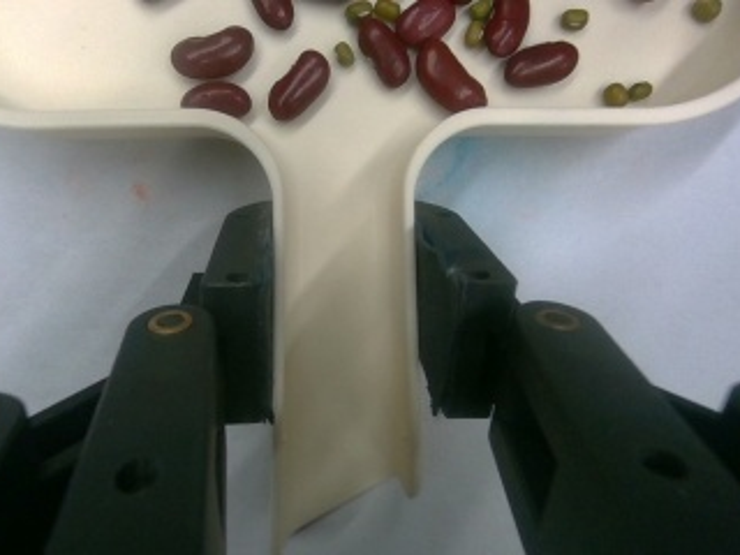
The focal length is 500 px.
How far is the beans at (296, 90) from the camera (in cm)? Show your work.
Physical size ≈ 1.4 cm
Edge pixels: (273, 116), (324, 59)
Apparent size = √((324 − 273)² + (116 − 59)²) = 76 px
Depth = focal length × physical size / apparent size = 500 × 1.4 / 76 = 9.2 cm
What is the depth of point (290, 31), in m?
0.097
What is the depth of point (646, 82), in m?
0.097
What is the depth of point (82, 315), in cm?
10.8
